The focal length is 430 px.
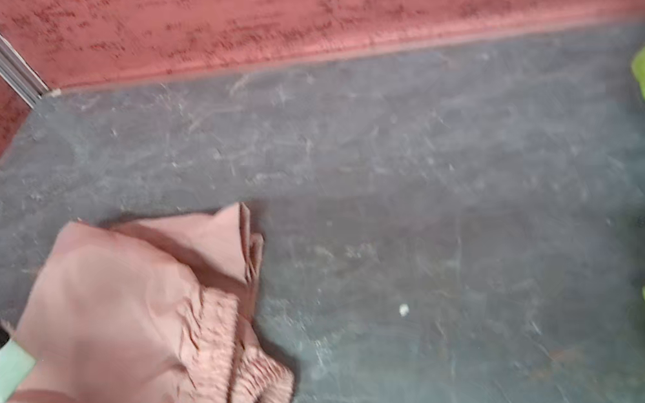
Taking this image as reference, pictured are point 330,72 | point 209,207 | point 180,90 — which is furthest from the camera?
point 180,90

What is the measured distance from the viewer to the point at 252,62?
0.592 meters

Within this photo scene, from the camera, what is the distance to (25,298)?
1.485ft

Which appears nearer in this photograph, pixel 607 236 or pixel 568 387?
pixel 568 387

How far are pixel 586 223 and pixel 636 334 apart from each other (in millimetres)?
76

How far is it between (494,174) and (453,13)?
201 millimetres

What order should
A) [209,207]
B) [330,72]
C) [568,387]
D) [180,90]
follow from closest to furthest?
1. [568,387]
2. [209,207]
3. [330,72]
4. [180,90]

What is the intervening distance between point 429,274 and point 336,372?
10.1 cm

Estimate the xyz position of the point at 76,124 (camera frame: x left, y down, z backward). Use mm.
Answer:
(388, -115, -622)

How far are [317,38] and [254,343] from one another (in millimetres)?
370

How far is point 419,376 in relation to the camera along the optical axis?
1.072 ft

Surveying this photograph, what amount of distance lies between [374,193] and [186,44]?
364 mm

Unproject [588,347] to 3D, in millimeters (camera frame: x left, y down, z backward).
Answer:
(-160, 85, -317)

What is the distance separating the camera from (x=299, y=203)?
0.434m

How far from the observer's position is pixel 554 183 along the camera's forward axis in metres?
0.384

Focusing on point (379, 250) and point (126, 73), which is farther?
point (126, 73)

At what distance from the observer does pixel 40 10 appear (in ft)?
1.938

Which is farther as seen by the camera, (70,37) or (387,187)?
(70,37)

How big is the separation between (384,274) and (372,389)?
85 millimetres

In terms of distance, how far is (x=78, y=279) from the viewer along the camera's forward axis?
38.1 cm

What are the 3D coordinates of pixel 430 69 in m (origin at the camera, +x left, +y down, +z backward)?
(-0.105, -0.127, -0.483)

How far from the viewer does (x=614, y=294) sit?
331 mm

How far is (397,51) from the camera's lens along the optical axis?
0.511m
